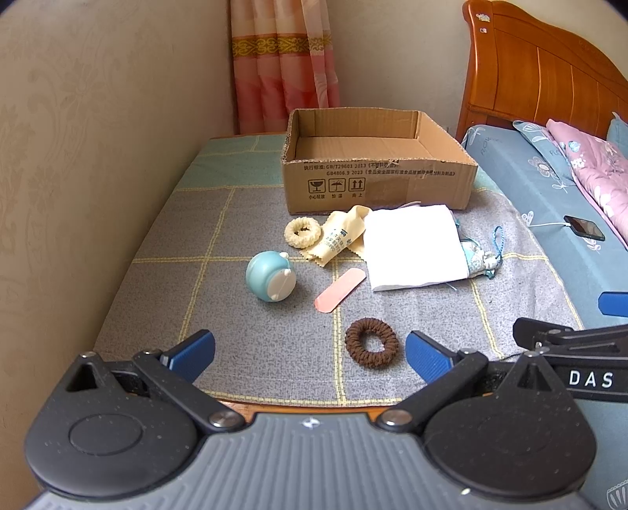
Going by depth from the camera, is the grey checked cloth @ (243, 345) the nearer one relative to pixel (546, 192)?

yes

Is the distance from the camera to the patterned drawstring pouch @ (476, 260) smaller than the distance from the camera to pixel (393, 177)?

yes

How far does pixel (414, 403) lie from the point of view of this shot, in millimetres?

Its depth is about 66mm.

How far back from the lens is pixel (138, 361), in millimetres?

Maybe 82mm.

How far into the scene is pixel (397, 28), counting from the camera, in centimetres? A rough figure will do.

Close to 90cm.

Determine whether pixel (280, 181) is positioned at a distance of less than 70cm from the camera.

yes

